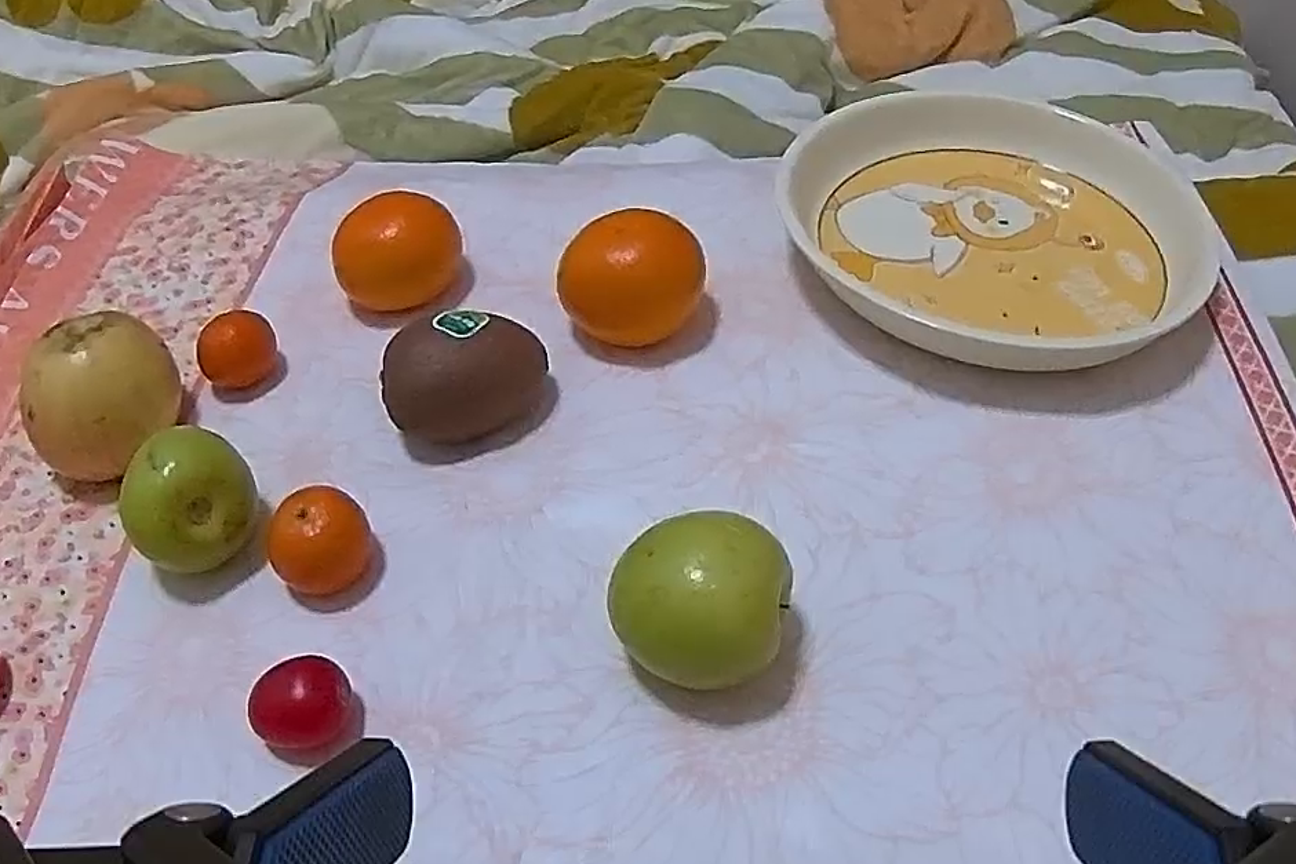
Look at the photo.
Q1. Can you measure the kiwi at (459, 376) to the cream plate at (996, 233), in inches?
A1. 10

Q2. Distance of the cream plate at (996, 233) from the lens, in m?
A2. 0.46

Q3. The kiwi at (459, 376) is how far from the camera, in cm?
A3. 36

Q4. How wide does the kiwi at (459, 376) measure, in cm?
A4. 6

